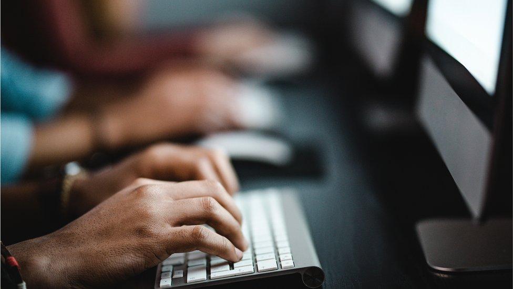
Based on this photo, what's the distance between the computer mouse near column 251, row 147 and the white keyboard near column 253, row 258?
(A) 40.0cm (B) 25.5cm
B
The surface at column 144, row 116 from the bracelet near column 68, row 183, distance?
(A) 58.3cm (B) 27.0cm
B
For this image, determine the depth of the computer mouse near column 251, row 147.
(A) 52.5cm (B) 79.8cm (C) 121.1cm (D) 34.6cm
B
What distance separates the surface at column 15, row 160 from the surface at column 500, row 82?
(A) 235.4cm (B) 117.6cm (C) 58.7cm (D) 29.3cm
C
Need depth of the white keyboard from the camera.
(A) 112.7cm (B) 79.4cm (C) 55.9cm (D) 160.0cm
C
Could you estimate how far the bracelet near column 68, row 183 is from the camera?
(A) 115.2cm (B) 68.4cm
B
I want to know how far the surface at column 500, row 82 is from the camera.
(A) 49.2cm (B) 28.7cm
A
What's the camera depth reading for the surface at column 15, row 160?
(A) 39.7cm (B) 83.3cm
B
